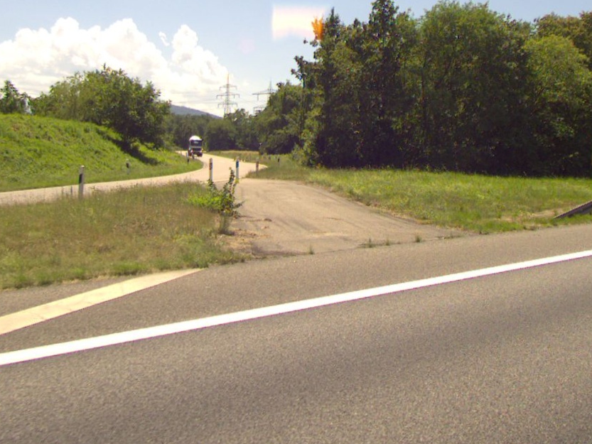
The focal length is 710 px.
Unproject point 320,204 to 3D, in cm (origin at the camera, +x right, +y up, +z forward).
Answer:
(67, 47, 2018)

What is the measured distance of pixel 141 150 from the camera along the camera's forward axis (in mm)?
58823

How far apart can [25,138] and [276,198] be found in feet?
71.9

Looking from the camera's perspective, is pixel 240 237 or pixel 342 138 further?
pixel 342 138

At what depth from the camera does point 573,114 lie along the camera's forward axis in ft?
149

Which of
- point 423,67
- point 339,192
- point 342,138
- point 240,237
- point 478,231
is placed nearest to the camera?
point 240,237

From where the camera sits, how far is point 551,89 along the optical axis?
42.8 m

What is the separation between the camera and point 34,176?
31.9m

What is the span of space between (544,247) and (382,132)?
94.6 ft

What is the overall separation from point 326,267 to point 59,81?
215ft

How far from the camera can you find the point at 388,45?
4200cm

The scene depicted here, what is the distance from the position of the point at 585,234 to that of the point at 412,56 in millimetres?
31225

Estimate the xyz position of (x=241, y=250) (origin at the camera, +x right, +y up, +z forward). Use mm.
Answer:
(-847, -422, 10992)

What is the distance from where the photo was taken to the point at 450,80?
137ft

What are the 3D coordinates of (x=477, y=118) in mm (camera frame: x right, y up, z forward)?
(10306, 5718, 40885)

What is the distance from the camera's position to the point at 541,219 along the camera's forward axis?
58.3ft

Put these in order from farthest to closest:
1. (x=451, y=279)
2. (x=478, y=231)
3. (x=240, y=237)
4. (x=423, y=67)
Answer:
1. (x=423, y=67)
2. (x=478, y=231)
3. (x=240, y=237)
4. (x=451, y=279)

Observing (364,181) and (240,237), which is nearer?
(240,237)

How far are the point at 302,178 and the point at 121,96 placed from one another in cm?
2870

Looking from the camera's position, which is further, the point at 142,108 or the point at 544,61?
the point at 142,108

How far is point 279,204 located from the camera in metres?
20.0

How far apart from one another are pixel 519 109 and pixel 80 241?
34259mm

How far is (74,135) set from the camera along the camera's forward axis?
152 ft
